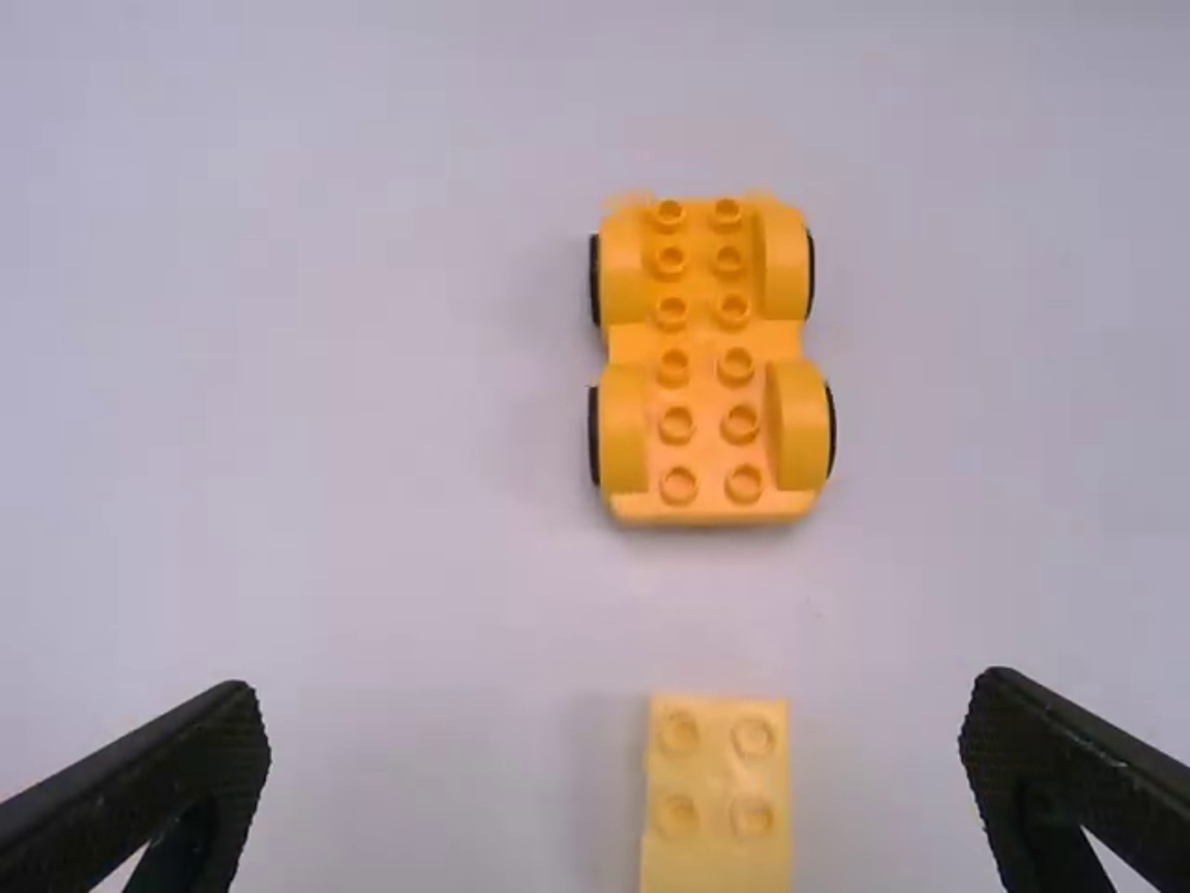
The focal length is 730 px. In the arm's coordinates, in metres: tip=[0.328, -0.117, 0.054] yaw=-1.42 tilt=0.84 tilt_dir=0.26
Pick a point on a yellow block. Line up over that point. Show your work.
Yellow block: at (716, 758)
Where the gripper would land: (653, 728)
Offset right in the image ≈ 0.014 m
Offset up in the image ≈ -0.006 m
Image right, in the arm's axes = (cos(yaw), sin(yaw)) = (cos(-1.42), sin(-1.42)) = (0.150, -0.989)
Image up, in the arm's axes = (-sin(yaw), cos(yaw)) = (0.989, 0.150)
Move = offset right * image right + offset up * image up = 0.014 * (0.150, -0.989) + (-0.006) * (0.989, 0.150) = (-0.004, -0.015) m
Target = tip + move = (0.328, -0.117) + (-0.004, -0.015) = (0.324, -0.132) m
Length of the move = sqrt((-0.004)^2 + (-0.015)^2) = 0.016 m
Lined up before the move (within 0.02 m)? 0.016 < 0.02, so yes
